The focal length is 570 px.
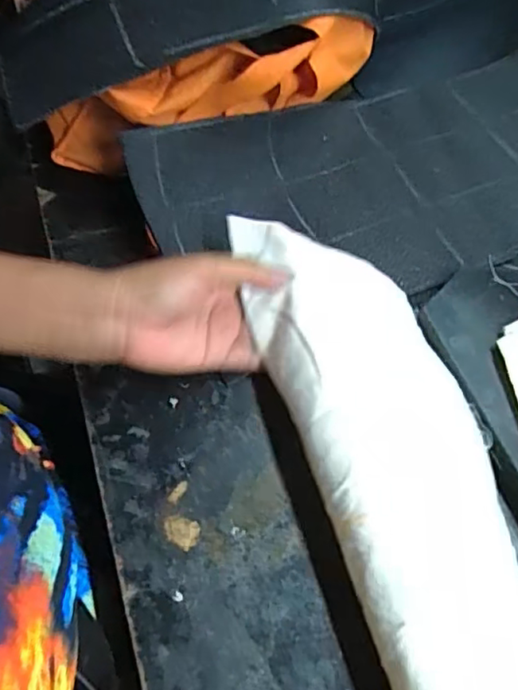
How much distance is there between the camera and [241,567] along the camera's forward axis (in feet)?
1.21

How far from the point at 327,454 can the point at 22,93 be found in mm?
337

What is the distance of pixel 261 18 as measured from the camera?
0.38 meters

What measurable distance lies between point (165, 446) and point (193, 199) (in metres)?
0.19

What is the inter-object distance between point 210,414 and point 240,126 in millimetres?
226

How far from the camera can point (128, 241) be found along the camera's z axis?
1.482ft

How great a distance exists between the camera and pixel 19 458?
35.1 centimetres

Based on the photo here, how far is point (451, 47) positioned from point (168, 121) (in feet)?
1.05

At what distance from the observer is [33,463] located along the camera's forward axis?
1.180ft

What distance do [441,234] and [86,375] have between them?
0.977 ft

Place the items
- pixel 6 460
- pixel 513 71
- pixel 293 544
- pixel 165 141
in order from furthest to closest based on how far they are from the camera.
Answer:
pixel 513 71
pixel 165 141
pixel 293 544
pixel 6 460

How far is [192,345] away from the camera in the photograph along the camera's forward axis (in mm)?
371

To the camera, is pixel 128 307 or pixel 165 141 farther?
pixel 165 141

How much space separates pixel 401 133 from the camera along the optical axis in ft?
1.66

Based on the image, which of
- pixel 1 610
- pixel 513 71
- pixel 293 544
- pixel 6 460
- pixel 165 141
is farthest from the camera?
pixel 513 71

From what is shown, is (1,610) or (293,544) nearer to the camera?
(1,610)

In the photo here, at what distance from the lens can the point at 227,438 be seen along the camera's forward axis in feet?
1.30

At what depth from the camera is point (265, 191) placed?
1.518ft

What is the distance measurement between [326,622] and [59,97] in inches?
15.37

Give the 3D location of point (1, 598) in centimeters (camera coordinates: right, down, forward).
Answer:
(-11.8, 11.5, 27.4)

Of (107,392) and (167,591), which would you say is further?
(107,392)

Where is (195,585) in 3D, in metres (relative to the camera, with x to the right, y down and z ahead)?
(-0.039, 0.142, 0.363)

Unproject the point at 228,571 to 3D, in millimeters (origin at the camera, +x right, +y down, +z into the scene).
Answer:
(-19, 135, 367)
